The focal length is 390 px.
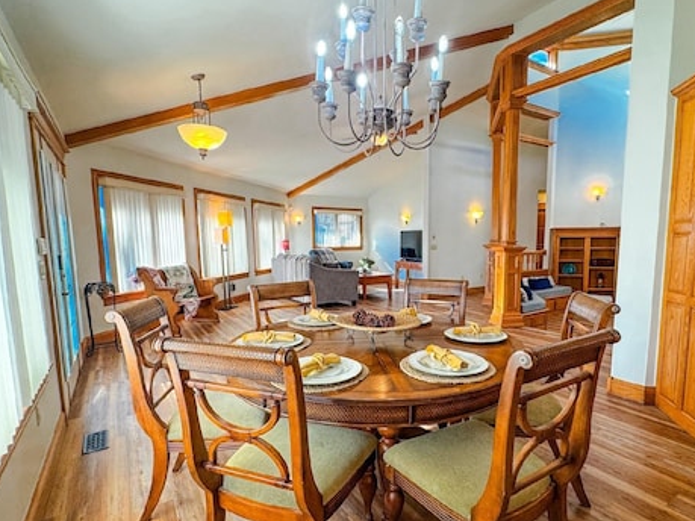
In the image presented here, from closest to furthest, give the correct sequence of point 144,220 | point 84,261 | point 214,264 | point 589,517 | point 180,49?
1. point 589,517
2. point 180,49
3. point 84,261
4. point 144,220
5. point 214,264

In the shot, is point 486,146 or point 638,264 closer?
point 638,264

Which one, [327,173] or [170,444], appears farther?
[327,173]

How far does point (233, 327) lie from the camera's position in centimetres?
564

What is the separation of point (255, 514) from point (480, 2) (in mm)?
4325

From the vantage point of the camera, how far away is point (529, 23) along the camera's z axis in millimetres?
4509

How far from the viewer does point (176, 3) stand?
8.01 ft

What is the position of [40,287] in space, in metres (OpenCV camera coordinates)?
(-1.86, 0.18, 2.56)

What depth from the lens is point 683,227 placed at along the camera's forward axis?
7.87ft

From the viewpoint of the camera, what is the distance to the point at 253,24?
9.59 ft

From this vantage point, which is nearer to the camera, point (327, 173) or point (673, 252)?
point (673, 252)

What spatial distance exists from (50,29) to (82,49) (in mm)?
278

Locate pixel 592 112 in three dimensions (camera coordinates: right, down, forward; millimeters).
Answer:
(4451, -2640, 6920)

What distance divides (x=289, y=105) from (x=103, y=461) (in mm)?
4215

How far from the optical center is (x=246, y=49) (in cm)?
328

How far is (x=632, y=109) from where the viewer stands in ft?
9.46

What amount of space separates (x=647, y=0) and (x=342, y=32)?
226cm

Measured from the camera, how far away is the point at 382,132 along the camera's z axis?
9.26ft

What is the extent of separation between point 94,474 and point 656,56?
4.36 metres

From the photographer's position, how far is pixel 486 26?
14.6 feet

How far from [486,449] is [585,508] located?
0.83m

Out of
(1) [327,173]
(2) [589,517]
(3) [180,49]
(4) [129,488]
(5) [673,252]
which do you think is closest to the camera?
(2) [589,517]

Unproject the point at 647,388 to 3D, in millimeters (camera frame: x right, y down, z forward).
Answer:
(2183, 932, 2624)
